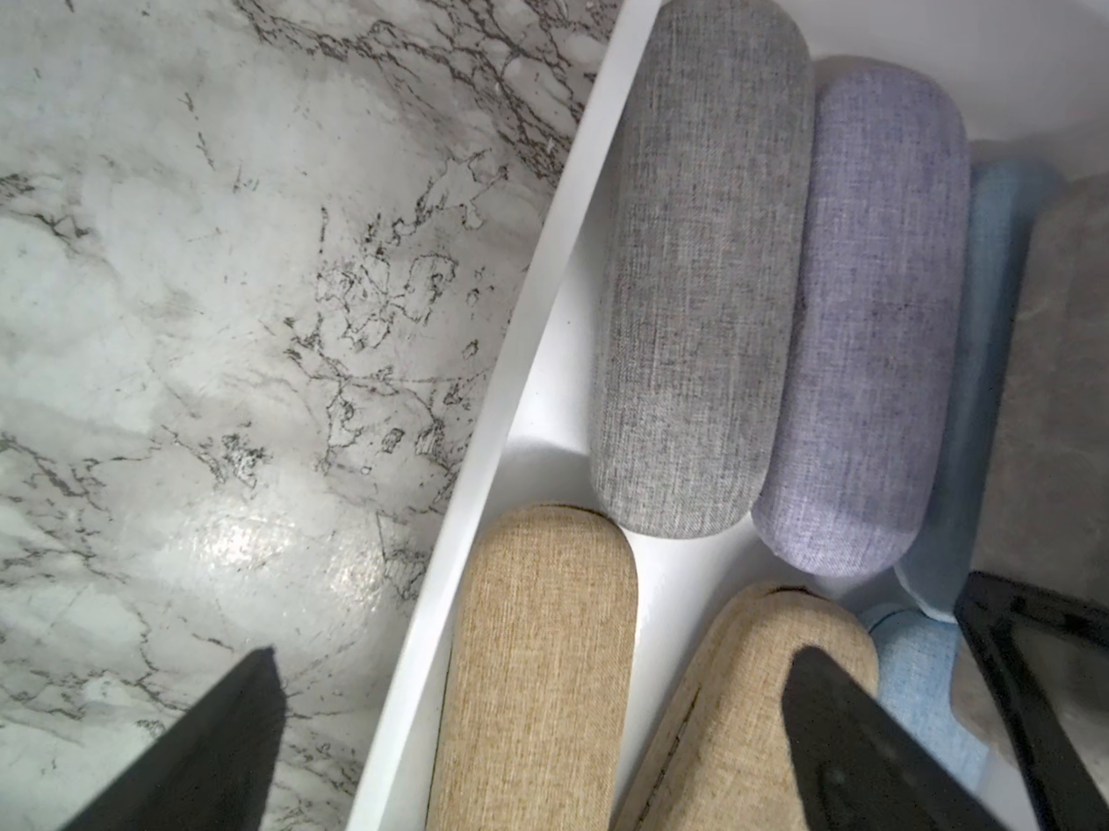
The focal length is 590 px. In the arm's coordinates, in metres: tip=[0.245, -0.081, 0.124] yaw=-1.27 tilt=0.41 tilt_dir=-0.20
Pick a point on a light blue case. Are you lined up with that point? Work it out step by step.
Light blue case: pixel (1001, 282)
Going straight down, the gripper lands at: (452, 457)
Gap right in the picture ≈ 0.176 m
Gap up in the picture ≈ 0.057 m
Picture right, in the arm's axes = (cos(yaw), sin(yaw)) = (cos(-1.27), sin(-1.27)) = (0.296, -0.955)
Picture up, in the arm's axes = (-sin(yaw), cos(yaw)) = (0.955, 0.296)
Move = gap right × picture right + gap up × picture up = 0.176 × (0.296, -0.955) + 0.057 × (0.955, 0.296) = (0.107, -0.151) m
New position = tip + move = (0.245, -0.081) + (0.107, -0.151) = (0.352, -0.232) m
Distance to move = √(0.107² + (-0.151)²) = 0.185 m
Lined up (within 0.02 m)? 0.185 ≥ 0.02, so no
